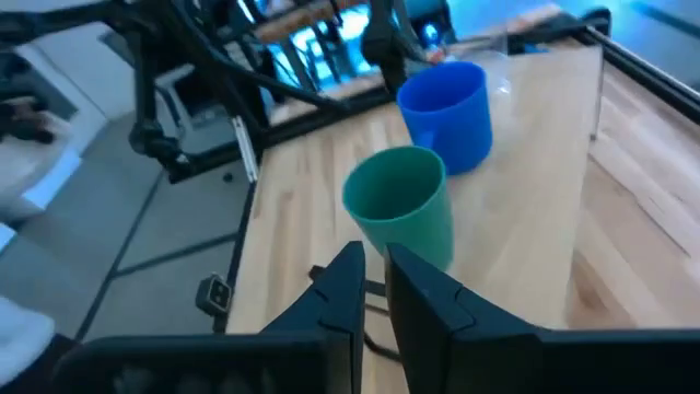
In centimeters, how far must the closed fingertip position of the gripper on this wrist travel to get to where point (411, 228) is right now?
13.6

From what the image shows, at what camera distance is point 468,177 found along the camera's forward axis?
0.372 m

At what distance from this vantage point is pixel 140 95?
807 millimetres

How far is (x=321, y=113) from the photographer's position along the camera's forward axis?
846mm

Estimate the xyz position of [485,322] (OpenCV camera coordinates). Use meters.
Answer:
(0.024, 0.022, 0.062)

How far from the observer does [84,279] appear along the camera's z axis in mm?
2245

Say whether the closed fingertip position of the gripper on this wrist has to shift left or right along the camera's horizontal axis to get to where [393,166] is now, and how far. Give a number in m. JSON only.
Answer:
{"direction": "right", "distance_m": 0.027}

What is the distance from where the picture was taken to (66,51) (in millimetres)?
3798

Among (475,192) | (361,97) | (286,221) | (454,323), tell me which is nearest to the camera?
(454,323)

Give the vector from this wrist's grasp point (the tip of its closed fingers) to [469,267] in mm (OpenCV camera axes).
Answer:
(93, 42, 192)

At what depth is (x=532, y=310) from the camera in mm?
259

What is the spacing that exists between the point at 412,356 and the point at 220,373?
5.7cm

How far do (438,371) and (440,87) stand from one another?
35.5 cm

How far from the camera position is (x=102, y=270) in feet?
7.322

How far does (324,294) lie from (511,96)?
1.467ft

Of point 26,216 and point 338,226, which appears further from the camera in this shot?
point 26,216

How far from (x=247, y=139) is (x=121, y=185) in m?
2.785

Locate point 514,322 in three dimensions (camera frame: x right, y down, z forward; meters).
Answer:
(0.030, 0.022, 0.063)

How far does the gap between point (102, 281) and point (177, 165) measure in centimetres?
173.0

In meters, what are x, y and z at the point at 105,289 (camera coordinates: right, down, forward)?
(-1.434, 0.552, 2.084)

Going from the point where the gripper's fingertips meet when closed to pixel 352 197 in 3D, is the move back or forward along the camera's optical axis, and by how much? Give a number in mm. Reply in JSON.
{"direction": "forward", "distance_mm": 172}

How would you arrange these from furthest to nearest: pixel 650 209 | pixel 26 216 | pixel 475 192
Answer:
pixel 26 216 > pixel 650 209 > pixel 475 192

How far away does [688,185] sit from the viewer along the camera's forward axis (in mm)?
429

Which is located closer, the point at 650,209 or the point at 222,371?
the point at 222,371

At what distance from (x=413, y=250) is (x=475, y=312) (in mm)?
197

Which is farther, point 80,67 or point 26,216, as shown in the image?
point 80,67

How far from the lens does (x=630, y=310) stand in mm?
364
